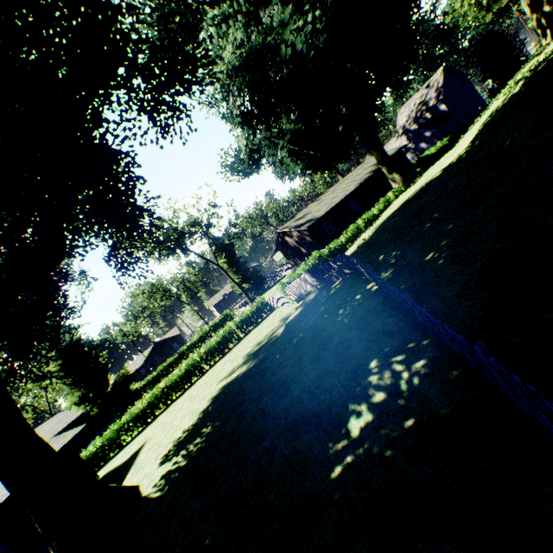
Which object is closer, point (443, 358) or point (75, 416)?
point (443, 358)

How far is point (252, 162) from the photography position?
28.2 metres

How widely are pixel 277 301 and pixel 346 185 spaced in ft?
67.5

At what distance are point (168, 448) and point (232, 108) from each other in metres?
25.1

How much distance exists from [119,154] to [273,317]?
1703 centimetres

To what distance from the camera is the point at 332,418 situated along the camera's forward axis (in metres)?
7.36

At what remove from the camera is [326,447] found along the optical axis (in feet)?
22.0

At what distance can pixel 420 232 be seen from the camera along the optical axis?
10859 millimetres

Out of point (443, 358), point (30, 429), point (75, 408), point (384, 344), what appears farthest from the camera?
point (75, 408)

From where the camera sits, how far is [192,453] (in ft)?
39.7

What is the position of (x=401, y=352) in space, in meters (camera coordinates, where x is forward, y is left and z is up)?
(6.92, -3.12, -1.91)

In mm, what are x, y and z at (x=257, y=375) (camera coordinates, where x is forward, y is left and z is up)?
(14875, 1046, -5322)

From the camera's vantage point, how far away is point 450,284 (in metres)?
7.23

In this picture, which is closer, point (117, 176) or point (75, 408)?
point (117, 176)

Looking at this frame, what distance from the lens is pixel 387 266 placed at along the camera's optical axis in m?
11.1

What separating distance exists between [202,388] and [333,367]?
51.5 feet

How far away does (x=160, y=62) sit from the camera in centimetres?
1119

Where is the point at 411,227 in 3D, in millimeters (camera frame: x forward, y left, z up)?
(11930, -5834, 2106)

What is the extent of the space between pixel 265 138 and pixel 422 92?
4564 centimetres

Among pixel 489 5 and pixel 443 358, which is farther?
pixel 489 5

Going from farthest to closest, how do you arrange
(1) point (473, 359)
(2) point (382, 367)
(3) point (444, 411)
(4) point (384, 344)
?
(4) point (384, 344), (2) point (382, 367), (3) point (444, 411), (1) point (473, 359)

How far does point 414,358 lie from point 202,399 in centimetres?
1587

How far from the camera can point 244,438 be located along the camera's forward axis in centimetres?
994
